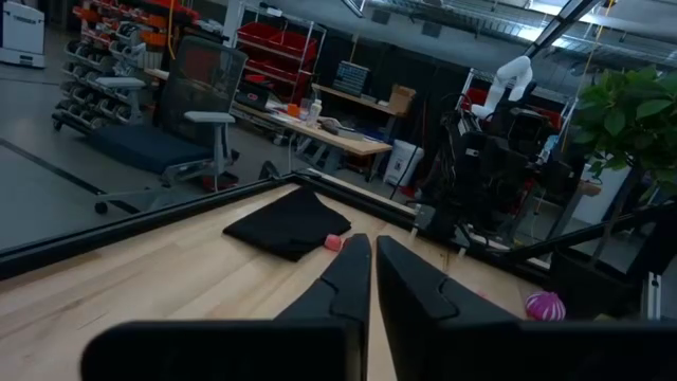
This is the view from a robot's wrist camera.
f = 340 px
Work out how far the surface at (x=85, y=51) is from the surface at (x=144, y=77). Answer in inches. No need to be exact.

About 30 inches.

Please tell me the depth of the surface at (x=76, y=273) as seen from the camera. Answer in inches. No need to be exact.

It's 13 inches away.

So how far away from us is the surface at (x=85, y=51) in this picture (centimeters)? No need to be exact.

Somewhere near 282 centimeters.

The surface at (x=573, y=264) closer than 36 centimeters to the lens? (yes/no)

no

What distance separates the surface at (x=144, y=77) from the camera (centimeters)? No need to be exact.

Around 256 centimeters.

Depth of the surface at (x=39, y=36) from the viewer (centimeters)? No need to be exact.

The camera is 440 centimeters from the surface at (x=39, y=36).

